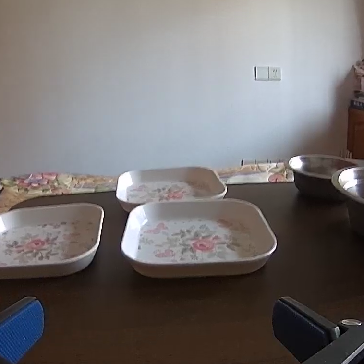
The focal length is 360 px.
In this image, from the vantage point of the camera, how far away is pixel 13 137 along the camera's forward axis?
211.5 cm

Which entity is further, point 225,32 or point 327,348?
point 225,32

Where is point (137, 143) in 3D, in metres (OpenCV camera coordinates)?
(-0.271, -0.236, 2.197)

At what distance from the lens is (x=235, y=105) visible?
7.132 feet

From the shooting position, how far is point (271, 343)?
0.738ft

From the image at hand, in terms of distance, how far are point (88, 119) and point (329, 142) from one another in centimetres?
157.2

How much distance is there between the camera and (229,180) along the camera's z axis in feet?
4.626

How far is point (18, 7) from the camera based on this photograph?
188.1 centimetres

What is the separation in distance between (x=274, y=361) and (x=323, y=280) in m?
0.113

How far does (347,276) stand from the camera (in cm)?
29.9

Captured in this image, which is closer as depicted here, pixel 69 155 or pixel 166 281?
pixel 166 281

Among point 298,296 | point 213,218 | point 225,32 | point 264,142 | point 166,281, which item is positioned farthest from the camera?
point 264,142

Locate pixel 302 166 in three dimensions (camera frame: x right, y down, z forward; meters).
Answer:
(0.187, -0.026, 0.540)

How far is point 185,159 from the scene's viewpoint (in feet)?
7.375

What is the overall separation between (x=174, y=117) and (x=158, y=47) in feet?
1.461

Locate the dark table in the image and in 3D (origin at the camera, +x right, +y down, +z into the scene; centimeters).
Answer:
[158, 325], at (-1.7, 10.6, 24.9)

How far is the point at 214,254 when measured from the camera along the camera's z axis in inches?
13.69

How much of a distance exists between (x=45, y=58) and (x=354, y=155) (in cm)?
204.9
